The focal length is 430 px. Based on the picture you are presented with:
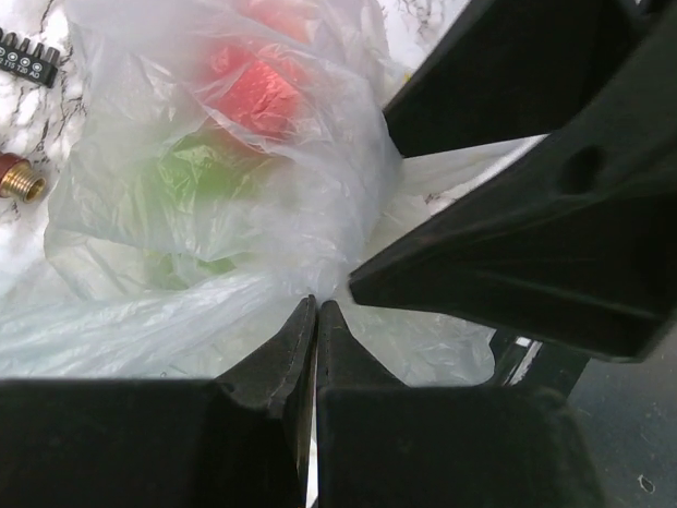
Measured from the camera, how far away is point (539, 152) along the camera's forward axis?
0.083m

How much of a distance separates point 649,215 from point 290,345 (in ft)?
0.266

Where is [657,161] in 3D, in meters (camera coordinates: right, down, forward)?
(0.046, -0.013, 0.061)

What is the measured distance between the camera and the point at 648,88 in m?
0.063

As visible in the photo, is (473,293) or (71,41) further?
(71,41)

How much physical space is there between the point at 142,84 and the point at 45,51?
10.4 cm

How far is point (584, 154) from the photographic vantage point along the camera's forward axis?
73mm

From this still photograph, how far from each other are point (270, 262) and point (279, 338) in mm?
77

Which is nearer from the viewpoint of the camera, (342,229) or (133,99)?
(342,229)

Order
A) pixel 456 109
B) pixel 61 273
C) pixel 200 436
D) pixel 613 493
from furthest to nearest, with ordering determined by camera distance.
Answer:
pixel 613 493, pixel 61 273, pixel 456 109, pixel 200 436

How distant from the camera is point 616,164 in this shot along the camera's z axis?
0.217 feet

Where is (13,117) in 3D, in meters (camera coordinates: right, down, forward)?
(-0.203, -0.086, 0.264)

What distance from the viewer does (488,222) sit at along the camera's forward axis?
90mm

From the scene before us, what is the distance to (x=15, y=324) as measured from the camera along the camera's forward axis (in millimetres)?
264

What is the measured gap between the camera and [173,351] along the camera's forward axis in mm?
216

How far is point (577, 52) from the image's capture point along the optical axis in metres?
0.132

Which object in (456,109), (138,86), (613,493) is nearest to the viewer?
(456,109)

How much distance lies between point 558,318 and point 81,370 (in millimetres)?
240

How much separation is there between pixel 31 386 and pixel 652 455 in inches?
21.05

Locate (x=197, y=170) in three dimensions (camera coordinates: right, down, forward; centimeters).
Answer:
(-6.7, -4.0, 20.2)

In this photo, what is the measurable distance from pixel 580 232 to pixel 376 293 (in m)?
0.055

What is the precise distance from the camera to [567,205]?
3.02 inches

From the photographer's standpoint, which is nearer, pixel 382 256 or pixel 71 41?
pixel 382 256
